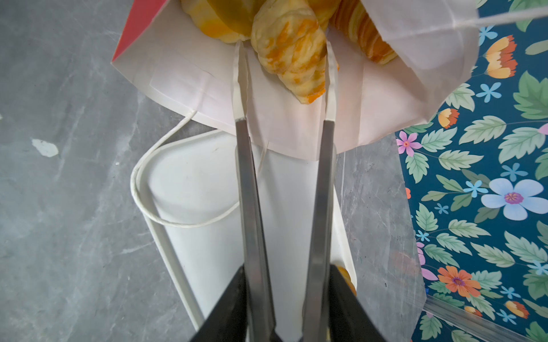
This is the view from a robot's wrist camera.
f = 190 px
<question>Along the gripper's pointing direction, would the fake bread at pixel 213,20 lie beyond a 2.4 in advance? Yes or no?</question>
<answer>yes</answer>
<question>In this picture, the fake bread at pixel 213,20 is left of the gripper or right?</question>
<answer>Left.</answer>
